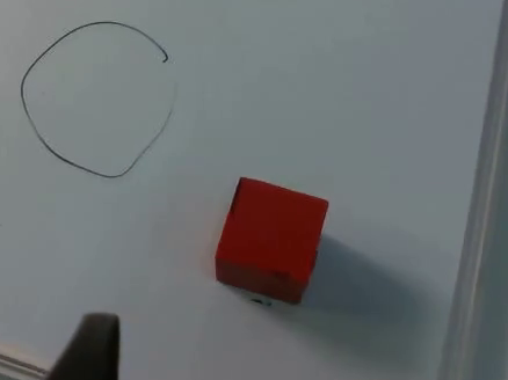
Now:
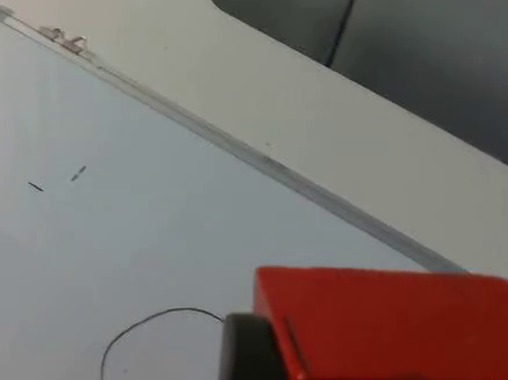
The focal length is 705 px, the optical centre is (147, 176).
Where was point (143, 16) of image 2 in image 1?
out of view
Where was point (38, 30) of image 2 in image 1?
out of view
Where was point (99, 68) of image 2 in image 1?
out of view
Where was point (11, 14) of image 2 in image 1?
out of view
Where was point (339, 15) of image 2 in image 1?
out of view
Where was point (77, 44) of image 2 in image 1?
out of view
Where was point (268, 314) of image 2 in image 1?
on the gripper
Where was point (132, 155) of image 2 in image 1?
out of view
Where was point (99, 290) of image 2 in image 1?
[3, 37]
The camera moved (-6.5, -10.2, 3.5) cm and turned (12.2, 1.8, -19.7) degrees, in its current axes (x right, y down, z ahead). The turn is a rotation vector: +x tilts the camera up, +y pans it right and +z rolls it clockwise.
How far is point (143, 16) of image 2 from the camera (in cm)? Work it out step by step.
In image 1: out of view, so can't triangulate
Depth by eye ≈ 67.8 cm
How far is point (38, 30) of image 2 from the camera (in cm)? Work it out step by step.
In image 1: out of view, so can't triangulate
Depth by eye ≈ 64.3 cm
